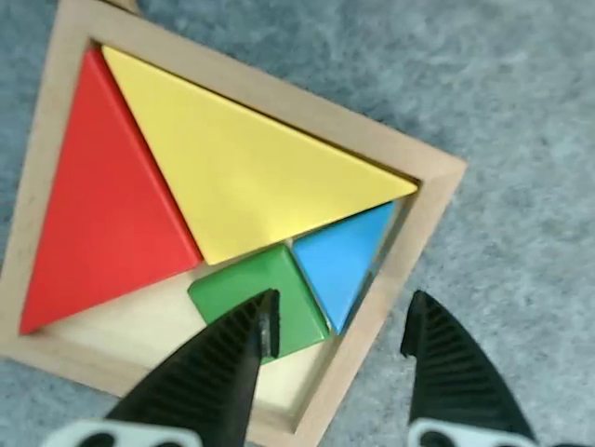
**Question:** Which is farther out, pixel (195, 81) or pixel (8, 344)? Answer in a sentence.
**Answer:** It's pixel (8, 344).

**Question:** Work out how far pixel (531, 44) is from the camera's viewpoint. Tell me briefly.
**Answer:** Maybe 12.0 centimetres.

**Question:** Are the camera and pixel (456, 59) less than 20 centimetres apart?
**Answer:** Yep.

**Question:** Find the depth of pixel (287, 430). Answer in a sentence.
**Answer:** The camera is 15.2 centimetres from pixel (287, 430).

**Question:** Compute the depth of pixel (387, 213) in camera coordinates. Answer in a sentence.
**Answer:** The camera is 12.7 centimetres from pixel (387, 213).

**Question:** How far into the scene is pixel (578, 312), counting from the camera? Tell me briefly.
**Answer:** Maybe 14.5 centimetres.

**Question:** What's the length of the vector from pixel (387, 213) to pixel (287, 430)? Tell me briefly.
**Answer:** Roughly 8.8 centimetres.

